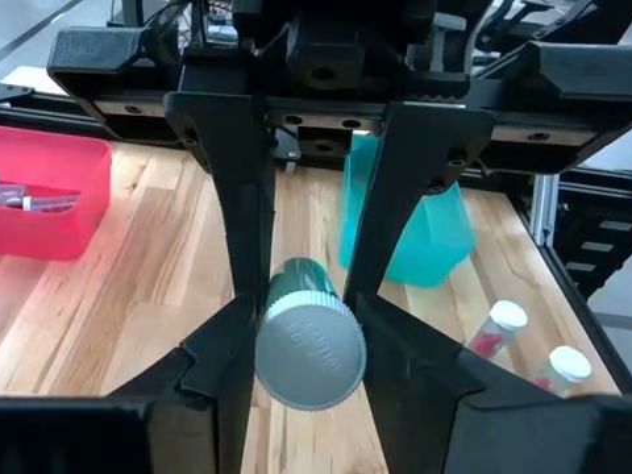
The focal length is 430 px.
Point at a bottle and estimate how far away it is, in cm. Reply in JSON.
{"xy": [566, 369], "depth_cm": 32.2}
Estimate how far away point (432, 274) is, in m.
0.44
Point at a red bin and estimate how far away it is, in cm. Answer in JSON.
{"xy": [61, 163], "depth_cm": 46.7}
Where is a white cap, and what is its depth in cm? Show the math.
Position in the image: (310, 341)
Edges: (310, 291), (310, 410)
Apparent span = 410 - 291 = 119 px
Physical span: about 2.6 cm
Distance from the camera = focal length * physical span / apparent span = 430 * 2.6 / 119 = 9.4 cm
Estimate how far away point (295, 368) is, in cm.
9.3
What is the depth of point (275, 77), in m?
0.14
